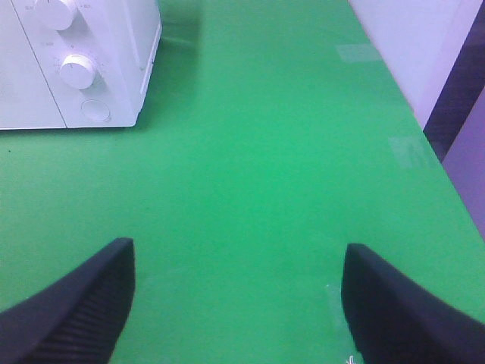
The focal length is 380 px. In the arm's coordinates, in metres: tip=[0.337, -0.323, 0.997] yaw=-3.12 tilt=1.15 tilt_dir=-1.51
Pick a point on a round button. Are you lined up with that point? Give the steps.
Round button: at (56, 14)
Going straight down, the gripper lands: below the picture
Gap right in the picture ≈ -0.191 m
Gap up in the picture ≈ 0.327 m
Picture right, in the arm's axes = (cos(yaw), sin(yaw)) = (cos(-3.12), sin(-3.12)) = (-1.000, -0.022)
Picture up, in the arm's axes = (-sin(yaw), cos(yaw)) = (0.022, -1.000)
Move = gap right × picture right + gap up × picture up = -0.191 × (-1.000, -0.022) + 0.327 × (0.022, -1.000) = (0.198, -0.323) m
New position = tip + move = (0.337, -0.323) + (0.198, -0.323) = (0.535, -0.646) m
Distance to move = √(0.198² + (-0.323)²) = 0.379 m
Lined up (within 0.02 m)? 0.379 ≥ 0.02, so no
